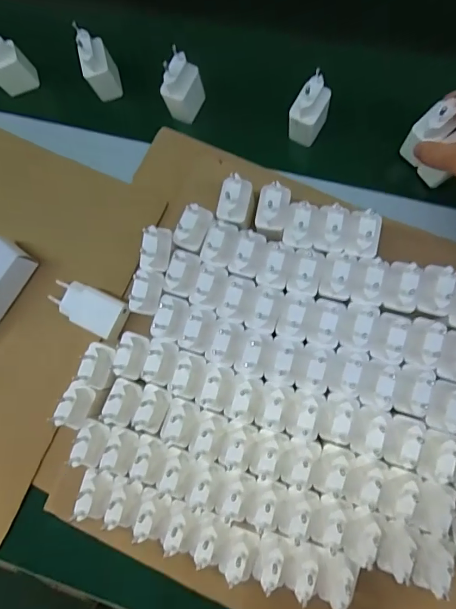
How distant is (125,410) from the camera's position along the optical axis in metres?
0.370

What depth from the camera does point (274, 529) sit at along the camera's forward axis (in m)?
0.349

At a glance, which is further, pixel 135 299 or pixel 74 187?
pixel 74 187

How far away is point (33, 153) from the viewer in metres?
0.601

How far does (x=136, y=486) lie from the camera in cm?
36.4

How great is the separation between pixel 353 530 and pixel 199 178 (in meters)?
0.348

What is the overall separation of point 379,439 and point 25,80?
512 millimetres

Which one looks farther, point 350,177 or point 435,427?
point 350,177

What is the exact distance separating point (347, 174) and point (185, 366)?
11.41 inches

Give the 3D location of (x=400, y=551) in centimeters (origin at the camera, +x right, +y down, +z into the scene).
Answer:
(13.2, 18.9, 32.2)

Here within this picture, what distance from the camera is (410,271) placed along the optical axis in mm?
337

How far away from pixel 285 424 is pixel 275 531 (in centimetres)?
8.6

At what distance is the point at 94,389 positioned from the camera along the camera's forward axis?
14.94 inches

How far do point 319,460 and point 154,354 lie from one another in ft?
0.540

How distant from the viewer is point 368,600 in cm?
38.3

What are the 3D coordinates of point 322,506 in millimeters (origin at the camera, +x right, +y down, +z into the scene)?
(78, 165, 345)

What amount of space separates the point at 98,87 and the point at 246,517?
1.487ft

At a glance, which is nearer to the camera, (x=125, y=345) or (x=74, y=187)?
(x=125, y=345)

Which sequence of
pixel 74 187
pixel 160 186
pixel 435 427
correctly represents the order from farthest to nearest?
1. pixel 74 187
2. pixel 160 186
3. pixel 435 427

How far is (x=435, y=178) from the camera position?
1.337ft

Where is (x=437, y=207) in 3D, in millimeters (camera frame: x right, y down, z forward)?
(203, -94, 410)

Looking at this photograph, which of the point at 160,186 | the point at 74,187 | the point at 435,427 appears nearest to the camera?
the point at 435,427

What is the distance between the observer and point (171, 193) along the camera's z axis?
1.442 ft
